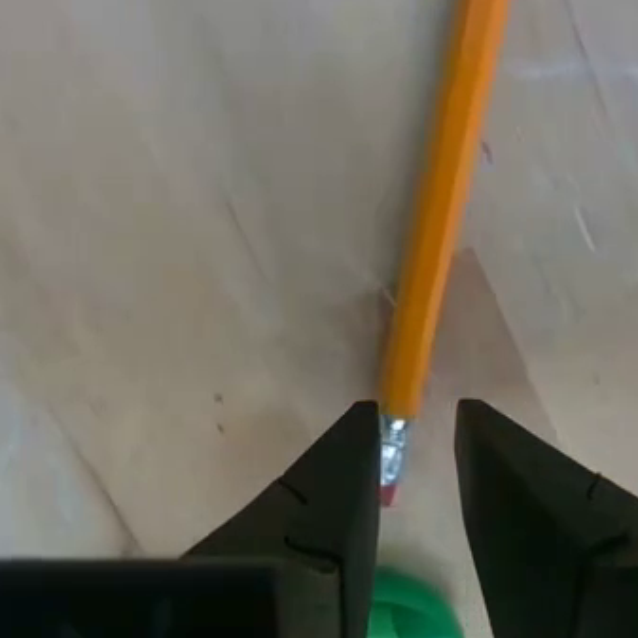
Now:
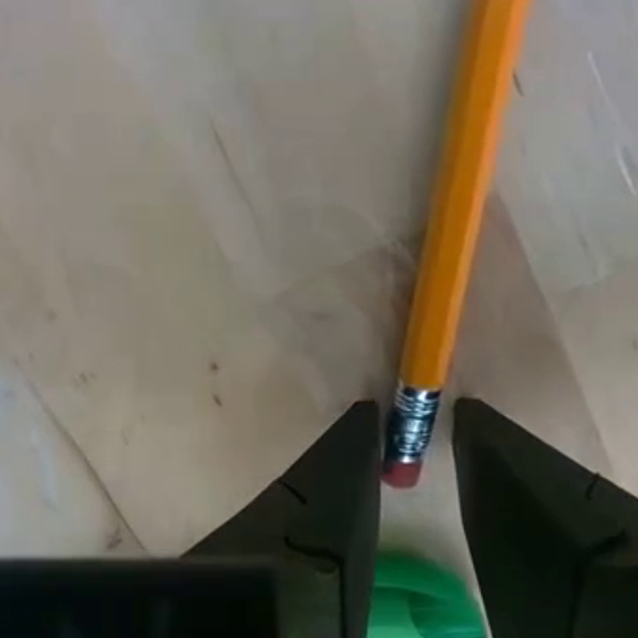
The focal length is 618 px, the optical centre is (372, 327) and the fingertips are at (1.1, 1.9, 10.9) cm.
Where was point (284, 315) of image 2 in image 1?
[282, 351]
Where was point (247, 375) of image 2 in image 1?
[247, 406]
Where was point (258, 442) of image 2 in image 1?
[258, 464]
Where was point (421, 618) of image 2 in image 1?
[403, 629]
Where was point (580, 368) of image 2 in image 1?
[548, 401]
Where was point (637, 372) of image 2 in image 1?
[601, 404]
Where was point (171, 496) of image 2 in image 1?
[177, 514]
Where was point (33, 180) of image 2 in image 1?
[61, 232]
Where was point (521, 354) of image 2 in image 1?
[494, 388]
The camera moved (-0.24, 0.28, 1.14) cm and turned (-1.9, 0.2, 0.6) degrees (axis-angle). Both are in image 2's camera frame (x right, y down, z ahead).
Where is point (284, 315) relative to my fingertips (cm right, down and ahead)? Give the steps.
Match in image 1: (282, 351)
Lens distortion: small
Corrected for the turn = (282, 351) rotated by (1.9, -0.2, -0.6) degrees = (280, 331)
Disparity in y = 331 - 315 = 16 px
Pixels from centre = 331 - 327 = 4 px
Depth = (focal length * move down - pixels from centre * move ahead) / disparity = (618 * 0.28 - 4 * 1.14) / 16 = (173.04 - 4.56) / 16 = 168.48 / 16 = 10.5 cm
Right of the camera = (x - centre x) * depth / focal length = (284 - 372) * 10.5 / 618 = -1.5 cm
Down from the camera = (y - centre y) * depth / focal length = (315 - 327) * 10.5 / 618 = -0.2 cm
From the fingertips = (right, down, depth) - fingertips = (-1.5, -0.2, 10.5) - (1.1, 1.9, 10.9) = (-2.6, -2.1, -0.4) cm
Between the fingers? no
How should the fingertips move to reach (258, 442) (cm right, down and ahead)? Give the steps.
Match in image 1: (258, 464)
Lens distortion: small
Corrected for the turn = (258, 464) rotated by (1.9, -0.2, -0.6) degrees = (258, 444)
Disparity in y = 444 - 442 = 2 px, too small to triangulate
Depth by eye ~ 10.8 cm
Right of the camera = (x - centre x) * depth / focal length = (258 - 372) * 10.8 / 618 = -2.0 cm
Down from the camera = (y - centre y) * depth / focal length = (442 - 327) * 10.8 / 618 = 2.0 cm
From the fingertips = (right, down, depth) - fingertips = (-2.0, 2.0, 10.8) - (1.1, 1.9, 10.9) = (-3.1, 0.1, -0.1) cm
Between the fingers? maybe
